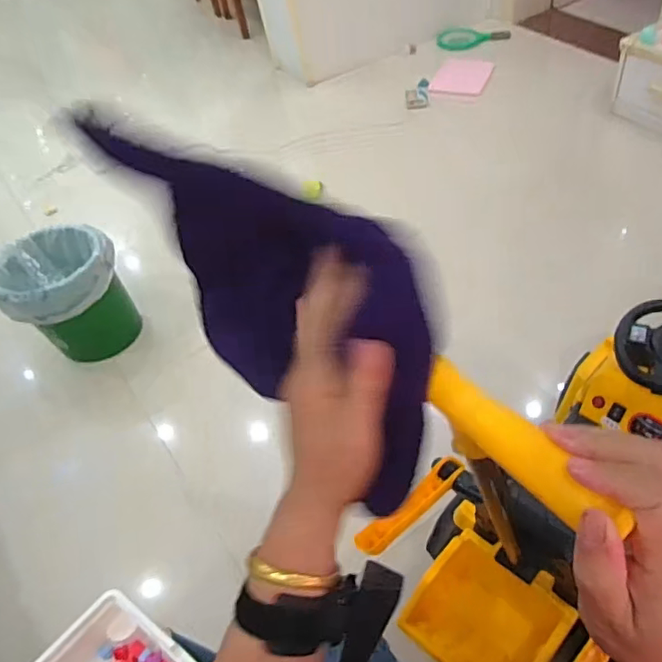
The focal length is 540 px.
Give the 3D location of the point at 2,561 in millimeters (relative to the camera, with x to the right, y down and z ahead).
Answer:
(-649, 486, 1197)

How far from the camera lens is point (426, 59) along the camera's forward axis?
8.350 feet

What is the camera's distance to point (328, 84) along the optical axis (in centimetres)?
264.9

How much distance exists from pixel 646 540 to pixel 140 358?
1472 millimetres

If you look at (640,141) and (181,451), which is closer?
(181,451)

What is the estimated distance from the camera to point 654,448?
0.740 ft

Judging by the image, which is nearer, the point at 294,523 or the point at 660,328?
the point at 294,523

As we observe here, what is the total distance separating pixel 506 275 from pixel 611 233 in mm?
413

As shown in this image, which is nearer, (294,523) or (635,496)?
(635,496)

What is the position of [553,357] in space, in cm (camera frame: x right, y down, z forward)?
(88.2, 11.0, 196.4)

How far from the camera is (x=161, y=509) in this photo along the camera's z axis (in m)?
1.300

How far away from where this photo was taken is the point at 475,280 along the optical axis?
2.117 m

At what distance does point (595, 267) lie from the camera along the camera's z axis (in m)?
1.863

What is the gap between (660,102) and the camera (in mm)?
1787

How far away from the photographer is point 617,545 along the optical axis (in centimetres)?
20.9

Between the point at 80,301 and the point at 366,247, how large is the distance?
4.166 feet

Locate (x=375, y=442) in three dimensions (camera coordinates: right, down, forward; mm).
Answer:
(28, 65, 295)

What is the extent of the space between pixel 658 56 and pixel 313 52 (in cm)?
136.1

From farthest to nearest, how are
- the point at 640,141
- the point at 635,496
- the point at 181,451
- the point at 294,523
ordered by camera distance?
the point at 640,141 → the point at 181,451 → the point at 294,523 → the point at 635,496

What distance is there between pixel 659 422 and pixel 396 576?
0.645 m

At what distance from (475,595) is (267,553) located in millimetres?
599

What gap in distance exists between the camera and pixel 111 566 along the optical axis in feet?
3.937

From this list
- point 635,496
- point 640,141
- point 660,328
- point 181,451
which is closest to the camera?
point 635,496
